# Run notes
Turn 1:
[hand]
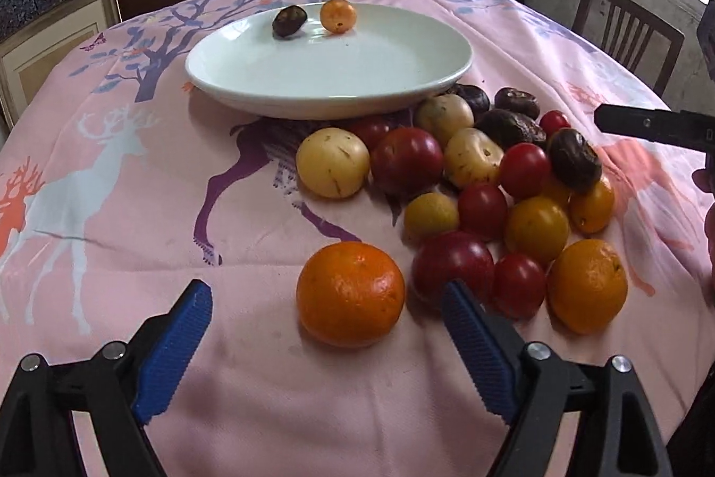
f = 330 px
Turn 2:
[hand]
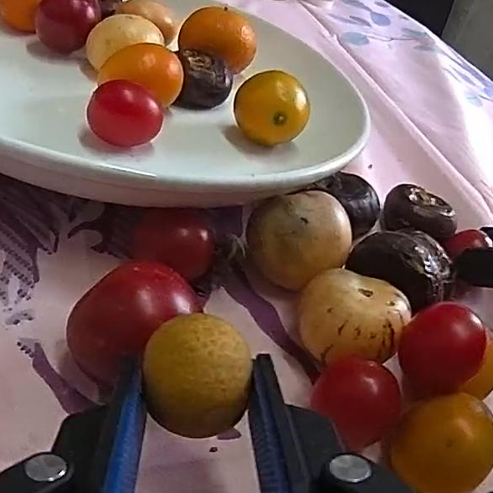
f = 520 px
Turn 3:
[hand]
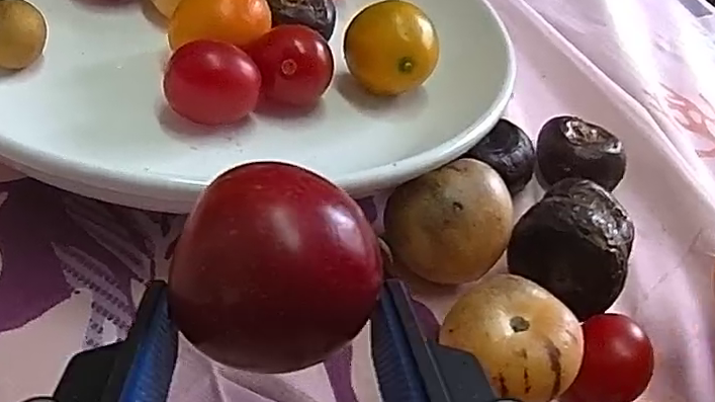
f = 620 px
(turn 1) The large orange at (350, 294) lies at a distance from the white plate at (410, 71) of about 0.221 meters.
